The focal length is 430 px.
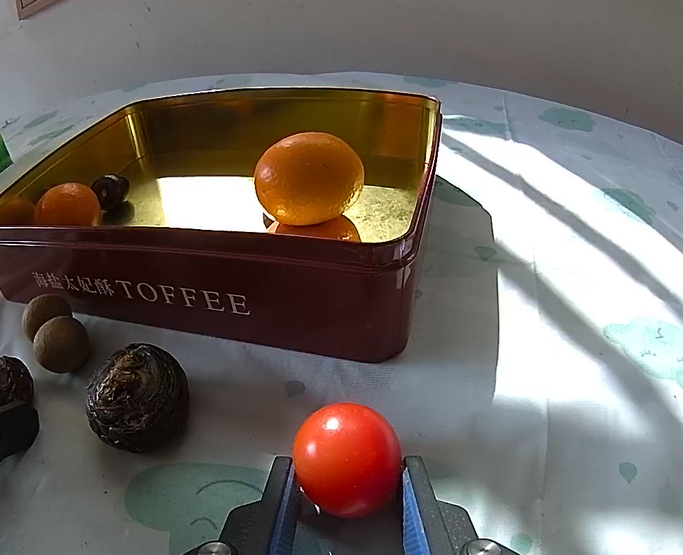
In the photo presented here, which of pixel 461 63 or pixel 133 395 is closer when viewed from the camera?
pixel 133 395

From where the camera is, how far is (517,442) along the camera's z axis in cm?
12.7

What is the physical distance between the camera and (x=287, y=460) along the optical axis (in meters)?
0.11

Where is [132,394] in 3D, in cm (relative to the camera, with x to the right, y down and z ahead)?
(-6.6, 3.4, 12.0)

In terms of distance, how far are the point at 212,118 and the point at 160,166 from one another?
0.05 meters

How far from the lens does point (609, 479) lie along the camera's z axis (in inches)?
4.43

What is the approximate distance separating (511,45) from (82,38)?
2.496 ft

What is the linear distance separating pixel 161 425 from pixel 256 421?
32 mm

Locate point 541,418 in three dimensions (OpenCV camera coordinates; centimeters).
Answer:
(7.1, 4.7, 13.3)

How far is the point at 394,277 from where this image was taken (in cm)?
13.3

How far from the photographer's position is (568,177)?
284 millimetres

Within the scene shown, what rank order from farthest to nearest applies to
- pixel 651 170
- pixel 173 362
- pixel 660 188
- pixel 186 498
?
pixel 651 170
pixel 660 188
pixel 173 362
pixel 186 498

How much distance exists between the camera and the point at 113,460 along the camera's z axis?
0.408 ft

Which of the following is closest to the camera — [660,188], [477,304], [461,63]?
[477,304]

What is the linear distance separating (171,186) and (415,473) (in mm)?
246

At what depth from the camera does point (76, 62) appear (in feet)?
2.25

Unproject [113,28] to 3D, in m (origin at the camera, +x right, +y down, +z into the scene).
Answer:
(-0.415, -0.490, 0.628)

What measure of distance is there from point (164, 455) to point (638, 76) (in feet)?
2.22

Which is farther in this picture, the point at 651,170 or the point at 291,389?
the point at 651,170

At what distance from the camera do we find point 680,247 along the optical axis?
22.3cm

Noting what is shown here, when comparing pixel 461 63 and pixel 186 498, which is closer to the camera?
pixel 186 498

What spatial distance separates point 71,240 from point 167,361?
0.235 feet

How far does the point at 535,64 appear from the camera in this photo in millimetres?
506
